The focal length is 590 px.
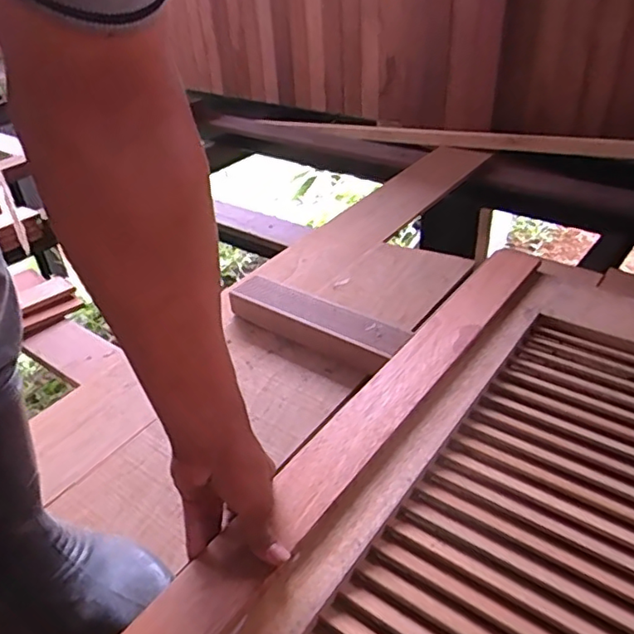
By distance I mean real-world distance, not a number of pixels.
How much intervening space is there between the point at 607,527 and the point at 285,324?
510 mm

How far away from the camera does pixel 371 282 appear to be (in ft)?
3.43

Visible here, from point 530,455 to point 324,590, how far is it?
0.842 feet

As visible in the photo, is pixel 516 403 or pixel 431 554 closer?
pixel 431 554

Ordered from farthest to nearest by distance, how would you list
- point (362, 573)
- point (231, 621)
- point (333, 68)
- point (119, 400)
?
point (333, 68) > point (119, 400) > point (362, 573) > point (231, 621)

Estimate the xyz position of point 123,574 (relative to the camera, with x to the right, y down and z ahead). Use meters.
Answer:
(-0.184, 0.244, 0.552)

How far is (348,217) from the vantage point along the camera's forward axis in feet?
4.11

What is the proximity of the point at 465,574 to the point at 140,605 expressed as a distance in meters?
0.29

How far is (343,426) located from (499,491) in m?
0.16

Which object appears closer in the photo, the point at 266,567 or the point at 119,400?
the point at 266,567

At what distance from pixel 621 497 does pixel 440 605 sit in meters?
0.21

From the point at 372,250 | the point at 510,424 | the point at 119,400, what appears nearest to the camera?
the point at 510,424

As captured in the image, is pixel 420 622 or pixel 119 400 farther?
pixel 119 400

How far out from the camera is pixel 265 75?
2.04 m

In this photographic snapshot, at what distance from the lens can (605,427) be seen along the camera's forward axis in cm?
62.3

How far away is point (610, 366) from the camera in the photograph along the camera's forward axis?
69.8cm

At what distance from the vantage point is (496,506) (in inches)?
21.42

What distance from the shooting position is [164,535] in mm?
630

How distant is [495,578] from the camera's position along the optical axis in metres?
0.49

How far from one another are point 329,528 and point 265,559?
0.07 metres

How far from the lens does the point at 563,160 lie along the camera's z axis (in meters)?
1.48

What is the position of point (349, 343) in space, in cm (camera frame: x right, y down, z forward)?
(4.6, 3.8, 81.9)

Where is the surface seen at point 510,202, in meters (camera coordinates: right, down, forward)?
(0.490, -0.291, 1.485)
